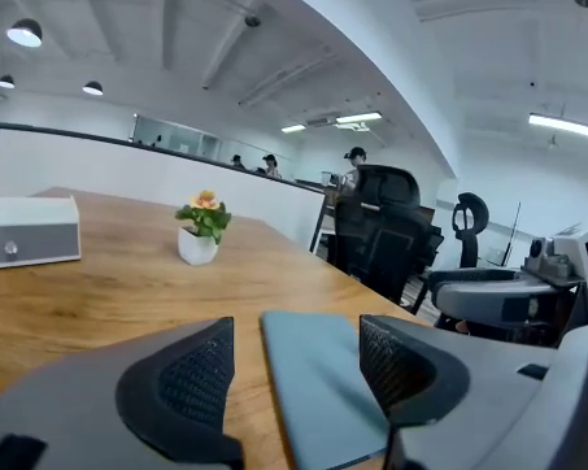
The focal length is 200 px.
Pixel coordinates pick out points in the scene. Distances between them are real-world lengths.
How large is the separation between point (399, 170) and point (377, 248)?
0.360 m

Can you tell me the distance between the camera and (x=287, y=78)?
138.56 inches

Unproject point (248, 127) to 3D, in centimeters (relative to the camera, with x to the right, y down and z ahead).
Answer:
(-135.0, -313.8, 521.9)

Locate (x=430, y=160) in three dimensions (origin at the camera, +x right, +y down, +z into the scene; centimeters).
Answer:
(301.9, -163.2, 362.6)

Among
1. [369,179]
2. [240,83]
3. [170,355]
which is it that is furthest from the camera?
[240,83]

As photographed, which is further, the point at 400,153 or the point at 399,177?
the point at 400,153

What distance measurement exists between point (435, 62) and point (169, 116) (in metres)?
5.630

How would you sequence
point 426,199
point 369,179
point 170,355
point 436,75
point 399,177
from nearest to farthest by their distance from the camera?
point 170,355 → point 399,177 → point 369,179 → point 436,75 → point 426,199

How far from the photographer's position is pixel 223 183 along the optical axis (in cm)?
91.9

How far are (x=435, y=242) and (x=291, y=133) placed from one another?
4.562m

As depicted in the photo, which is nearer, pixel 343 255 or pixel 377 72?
pixel 343 255

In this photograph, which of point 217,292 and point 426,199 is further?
point 426,199

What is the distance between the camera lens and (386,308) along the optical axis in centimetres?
43.3

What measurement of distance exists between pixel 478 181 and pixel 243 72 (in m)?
5.712

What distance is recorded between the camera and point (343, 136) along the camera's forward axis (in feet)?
15.834

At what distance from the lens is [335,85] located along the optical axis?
134.83 inches

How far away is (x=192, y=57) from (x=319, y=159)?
4097 mm

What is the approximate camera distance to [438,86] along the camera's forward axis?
1.935 metres

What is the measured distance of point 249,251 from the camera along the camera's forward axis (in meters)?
0.566

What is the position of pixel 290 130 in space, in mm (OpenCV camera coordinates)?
(-120, -2959, 5110)

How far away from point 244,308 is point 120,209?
23.29 inches

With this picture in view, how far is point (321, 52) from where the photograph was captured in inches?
103.14

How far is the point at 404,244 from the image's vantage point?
0.762 metres
